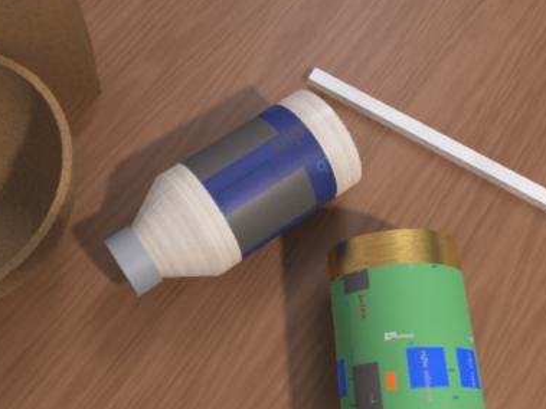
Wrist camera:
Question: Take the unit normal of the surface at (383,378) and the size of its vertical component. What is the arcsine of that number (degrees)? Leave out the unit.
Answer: 58

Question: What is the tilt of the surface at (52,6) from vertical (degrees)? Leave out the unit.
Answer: 0

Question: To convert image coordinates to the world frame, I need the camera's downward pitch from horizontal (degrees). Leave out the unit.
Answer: 68

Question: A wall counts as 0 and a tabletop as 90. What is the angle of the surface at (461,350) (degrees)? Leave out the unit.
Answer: 52

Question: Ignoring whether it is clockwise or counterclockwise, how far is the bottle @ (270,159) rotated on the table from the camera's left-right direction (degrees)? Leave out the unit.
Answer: 36

